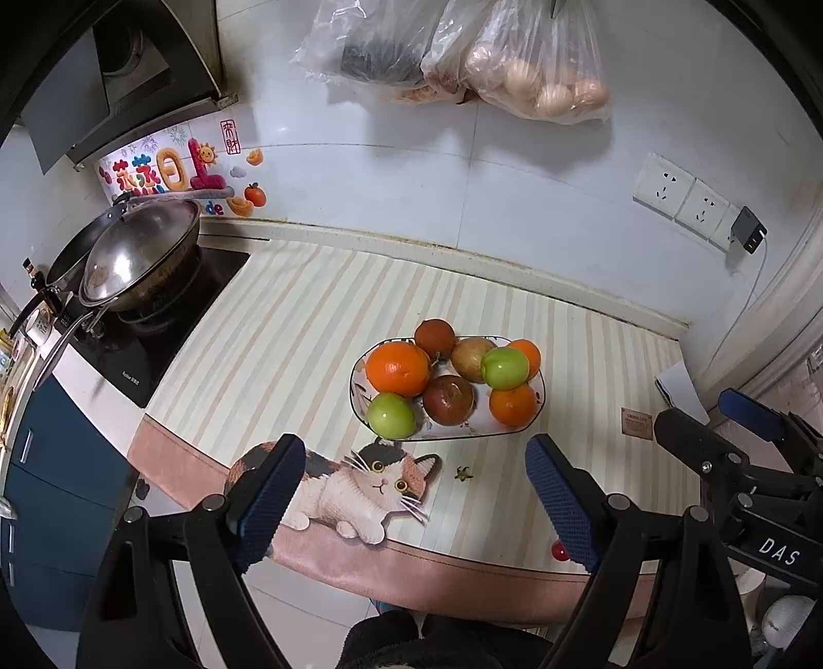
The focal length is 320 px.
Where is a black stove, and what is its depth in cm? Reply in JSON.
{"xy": [164, 321], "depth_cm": 48.4}
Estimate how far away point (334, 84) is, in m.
0.344
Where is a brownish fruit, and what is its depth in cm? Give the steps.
Location: (450, 395)
Endpoints: (431, 417), (467, 381)
Span in the image = √((467 − 431)² + (417 − 381)²) = 51 px
Actual span ≈ 6.4 cm
Distance from the camera = focal length × actual span ÷ span in the image = 320 × 6.4 ÷ 51 = 40.2 cm
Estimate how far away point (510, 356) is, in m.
0.366
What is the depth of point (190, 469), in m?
0.356
